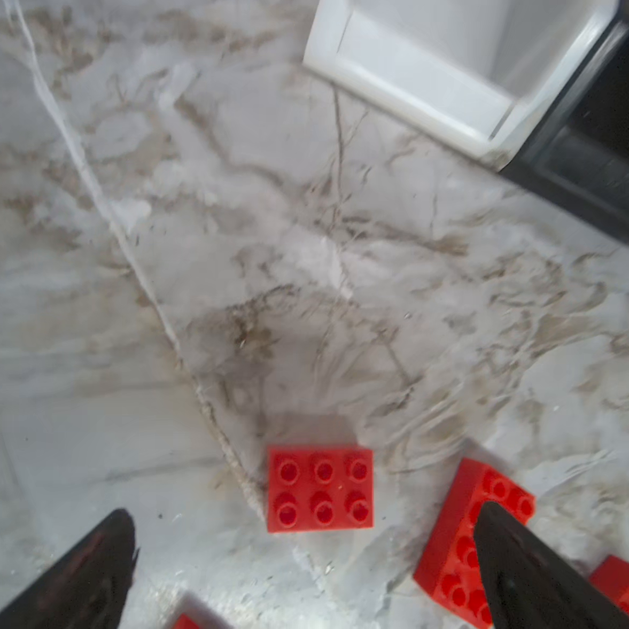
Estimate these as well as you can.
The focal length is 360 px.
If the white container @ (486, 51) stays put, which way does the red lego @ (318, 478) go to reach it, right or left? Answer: right
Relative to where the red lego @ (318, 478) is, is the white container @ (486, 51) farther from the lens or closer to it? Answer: farther
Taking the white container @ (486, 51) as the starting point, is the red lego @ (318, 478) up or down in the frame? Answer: down
